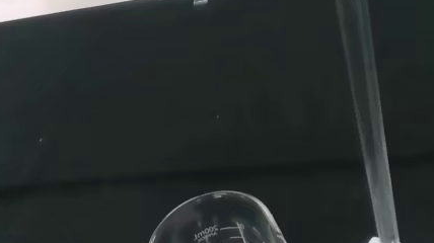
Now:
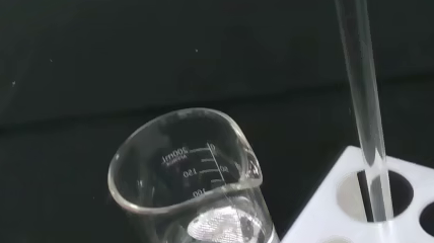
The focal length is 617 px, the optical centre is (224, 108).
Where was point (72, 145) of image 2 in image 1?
[98, 207]
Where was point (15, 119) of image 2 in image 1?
[42, 178]
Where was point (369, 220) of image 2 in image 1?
out of view
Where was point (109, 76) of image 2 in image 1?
[132, 138]
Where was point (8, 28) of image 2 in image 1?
[34, 85]
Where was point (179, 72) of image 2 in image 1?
[201, 138]
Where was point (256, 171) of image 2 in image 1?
out of view
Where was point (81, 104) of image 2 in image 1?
[106, 166]
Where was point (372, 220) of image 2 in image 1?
out of view
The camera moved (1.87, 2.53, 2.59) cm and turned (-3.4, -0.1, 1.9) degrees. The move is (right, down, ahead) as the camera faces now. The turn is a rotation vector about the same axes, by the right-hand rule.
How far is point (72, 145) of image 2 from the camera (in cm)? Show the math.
Match in image 1: (98, 207)
Lens distortion: small
Corrected for the turn = (98, 207) rotated by (3.4, 0.1, -1.9) degrees = (103, 174)
Shift in x = 103 − 72 = 31 px
Pixels from centre = 103 − 224 = -121 px
Depth = (focal length × move right − pixels from centre × move ahead) / shift = (617 × 1.87 − (-121) × 2.59) / 31 = (1153.79 − (-313.39)) / 31 = 1467.18 / 31 = 47.3 cm
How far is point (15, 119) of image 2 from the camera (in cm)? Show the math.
Match in image 1: (42, 178)
Lens distortion: small
Corrected for the turn = (42, 178) rotated by (3.4, 0.1, -1.9) degrees = (46, 147)
Shift in x = 46 − 15 = 31 px
Pixels from centre = 46 − 224 = -178 px
Depth = (focal length × move right − pixels from centre × move ahead) / shift = (617 × 1.87 − (-178) × 2.59) / 31 = (1153.79 − (-461.02)) / 31 = 1614.81 / 31 = 52.1 cm
